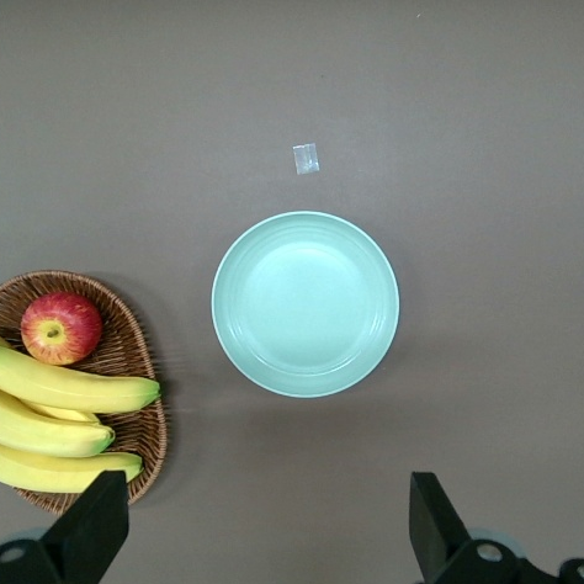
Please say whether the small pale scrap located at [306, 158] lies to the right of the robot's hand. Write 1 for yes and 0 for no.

1

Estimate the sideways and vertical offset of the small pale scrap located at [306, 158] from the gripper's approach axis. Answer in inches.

0.6 to the right / 7.2 up

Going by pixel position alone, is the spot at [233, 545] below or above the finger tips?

below

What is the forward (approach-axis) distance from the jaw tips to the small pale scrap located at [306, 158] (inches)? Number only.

14.1

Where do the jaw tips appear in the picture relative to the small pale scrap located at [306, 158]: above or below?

below

